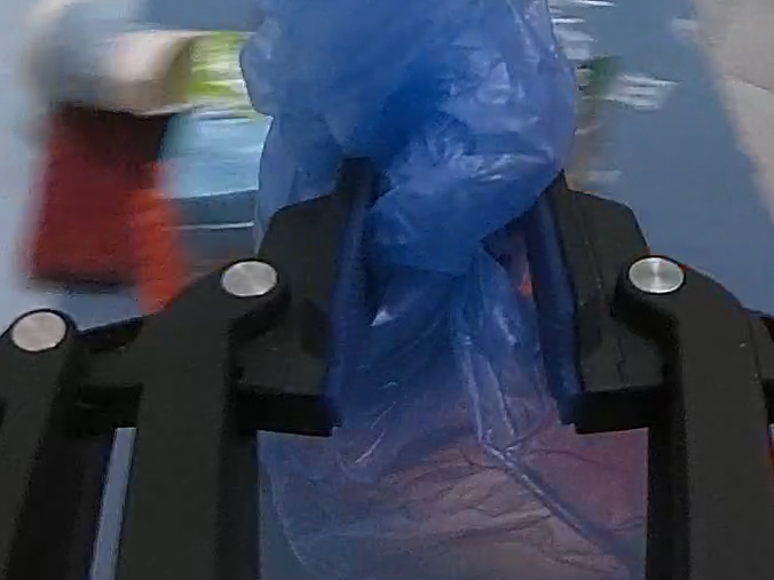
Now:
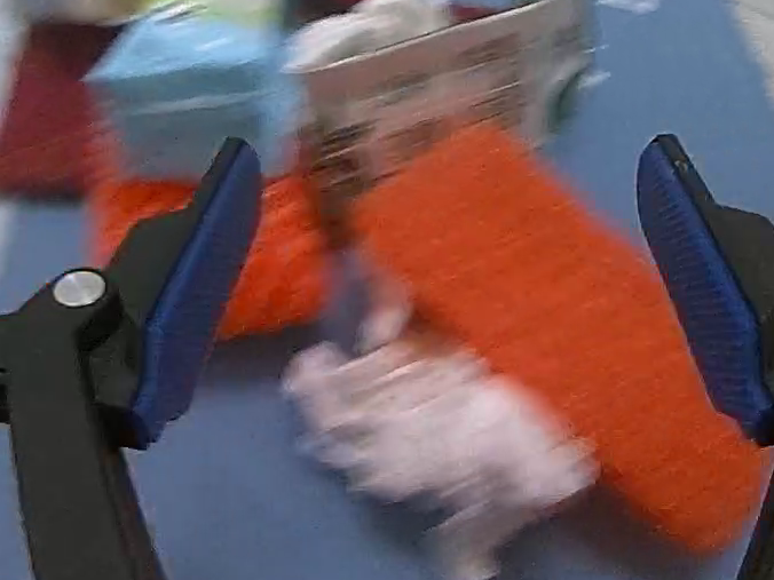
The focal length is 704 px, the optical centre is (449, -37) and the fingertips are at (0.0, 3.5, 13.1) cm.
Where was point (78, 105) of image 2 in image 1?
[118, 195]
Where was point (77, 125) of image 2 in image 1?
[118, 215]
